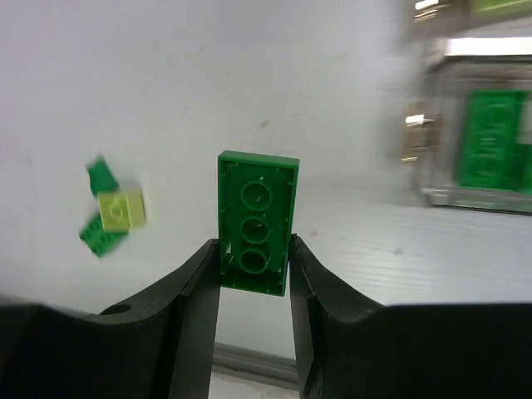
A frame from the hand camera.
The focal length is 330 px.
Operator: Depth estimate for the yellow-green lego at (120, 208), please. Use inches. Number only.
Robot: 11.3
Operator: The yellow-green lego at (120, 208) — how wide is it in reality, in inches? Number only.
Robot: 1.5
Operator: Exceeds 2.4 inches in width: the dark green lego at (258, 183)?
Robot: No
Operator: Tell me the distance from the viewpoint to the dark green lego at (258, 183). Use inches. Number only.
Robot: 4.9
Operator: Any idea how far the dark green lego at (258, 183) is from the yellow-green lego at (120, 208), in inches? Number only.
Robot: 8.1
